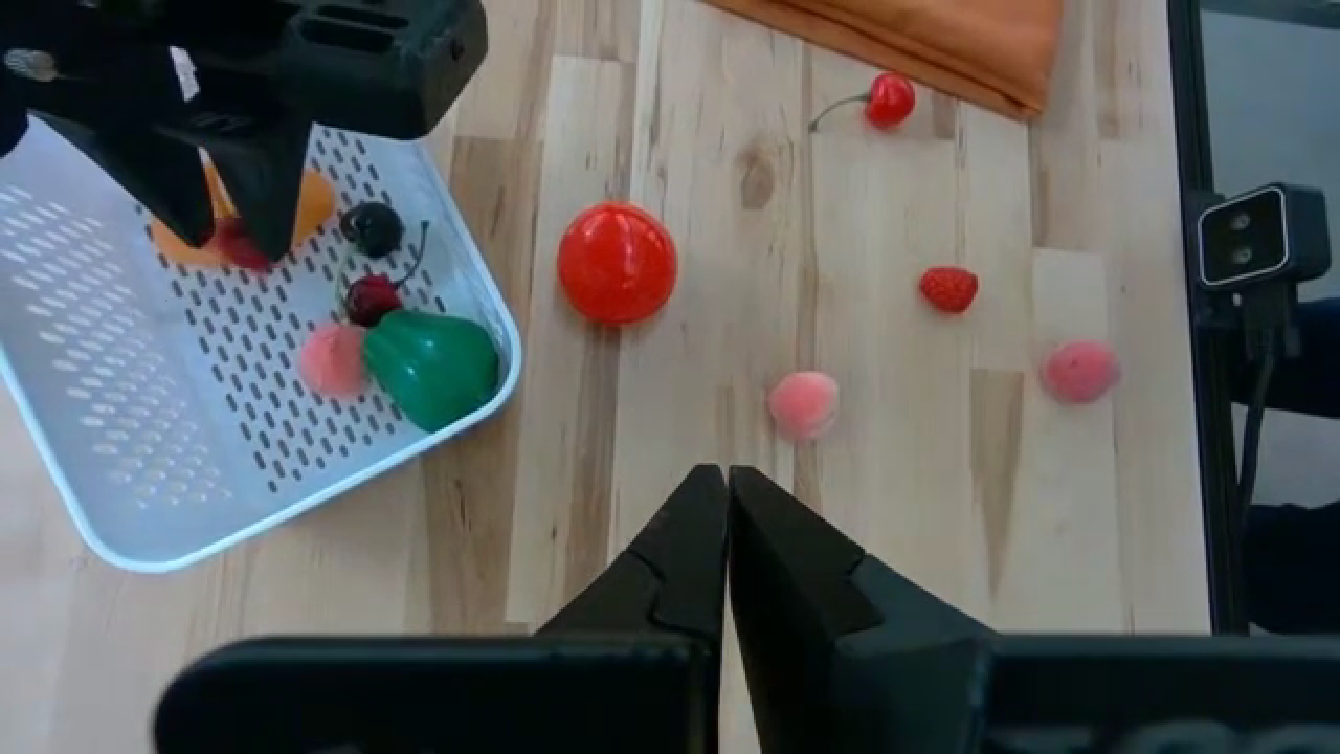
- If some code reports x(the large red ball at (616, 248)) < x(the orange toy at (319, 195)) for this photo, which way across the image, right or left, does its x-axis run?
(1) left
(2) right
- (1) left
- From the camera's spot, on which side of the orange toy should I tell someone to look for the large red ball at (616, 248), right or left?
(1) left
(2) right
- (2) right
